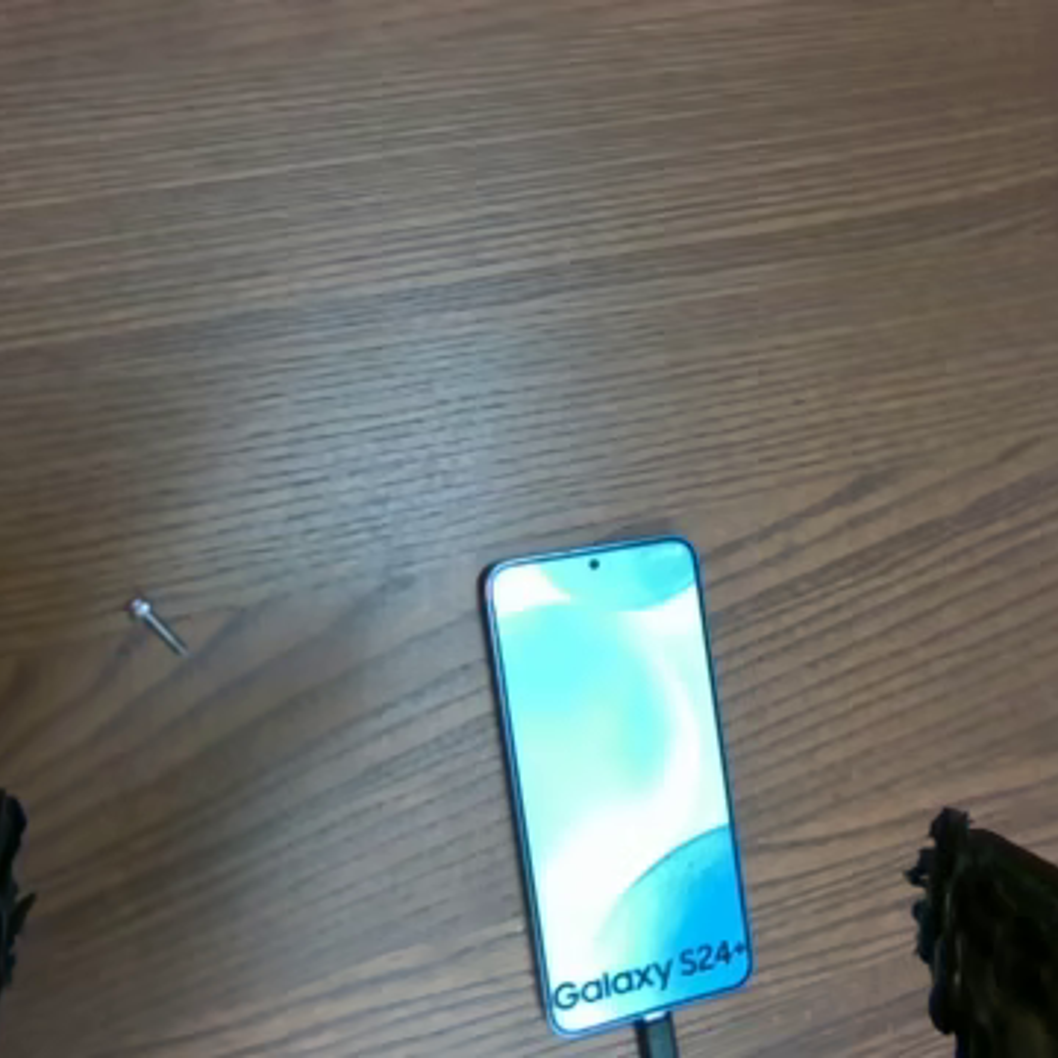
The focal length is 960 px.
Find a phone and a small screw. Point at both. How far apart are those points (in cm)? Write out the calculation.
Phone: pixel (598, 606), depth ≈ 31.6 cm
Small screw: pixel (139, 603), depth ≈ 29.0 cm
Offset in the image plane ≈ 14.2 cm
Depth offset = 31.6 - 29.0 = 2.6 cm
Straight-line distance = sqrt(offset in the image plane^2 + depth offset^2) = sqrt(14.2^2 + 2.6^2) = 14.4 cm
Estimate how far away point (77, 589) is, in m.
0.29
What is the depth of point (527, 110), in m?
0.33
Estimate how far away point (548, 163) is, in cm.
32.6
